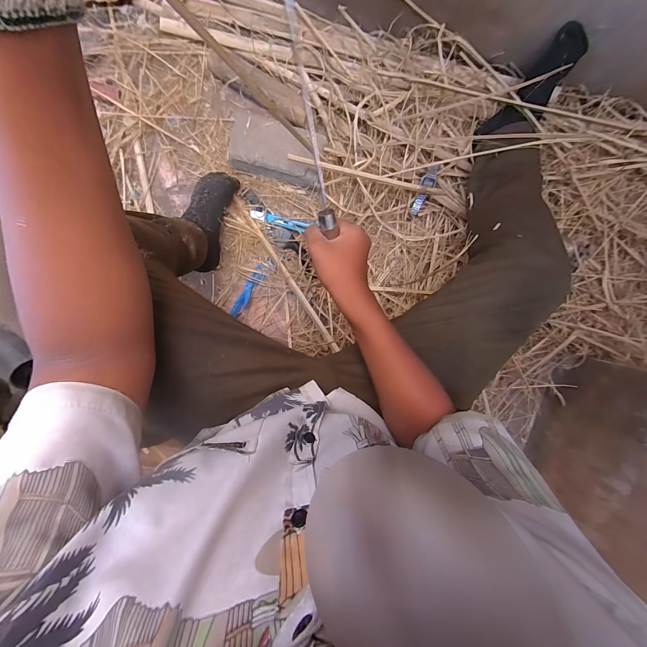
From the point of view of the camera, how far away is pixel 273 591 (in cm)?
15.8

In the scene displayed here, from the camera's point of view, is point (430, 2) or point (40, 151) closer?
point (40, 151)

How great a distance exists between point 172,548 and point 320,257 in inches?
11.85

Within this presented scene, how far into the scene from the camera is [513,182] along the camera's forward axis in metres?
0.563

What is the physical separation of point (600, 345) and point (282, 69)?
0.944 metres

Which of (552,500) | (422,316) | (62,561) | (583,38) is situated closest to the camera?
(62,561)

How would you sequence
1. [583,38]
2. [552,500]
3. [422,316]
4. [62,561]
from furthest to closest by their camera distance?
[583,38]
[422,316]
[552,500]
[62,561]

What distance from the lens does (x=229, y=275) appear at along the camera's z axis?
28.06 inches

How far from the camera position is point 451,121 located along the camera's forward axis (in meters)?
0.663

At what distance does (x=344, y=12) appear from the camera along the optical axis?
0.594 m

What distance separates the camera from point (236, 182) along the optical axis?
0.681 meters

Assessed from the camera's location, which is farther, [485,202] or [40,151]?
[485,202]

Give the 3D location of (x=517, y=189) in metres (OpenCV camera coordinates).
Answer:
(0.366, -0.251, 0.548)

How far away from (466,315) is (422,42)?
62.9 centimetres

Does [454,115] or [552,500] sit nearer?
[552,500]

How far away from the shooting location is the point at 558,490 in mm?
660

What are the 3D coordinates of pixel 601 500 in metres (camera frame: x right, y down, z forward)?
(0.537, 0.342, 0.563)

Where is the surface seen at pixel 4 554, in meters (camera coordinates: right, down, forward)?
(-0.169, 0.122, 0.154)

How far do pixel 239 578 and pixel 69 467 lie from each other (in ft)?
0.412

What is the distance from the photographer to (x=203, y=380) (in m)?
0.346

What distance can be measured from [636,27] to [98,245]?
2.905 feet

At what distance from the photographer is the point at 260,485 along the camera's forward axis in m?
0.227

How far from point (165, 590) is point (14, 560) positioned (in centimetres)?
8.3
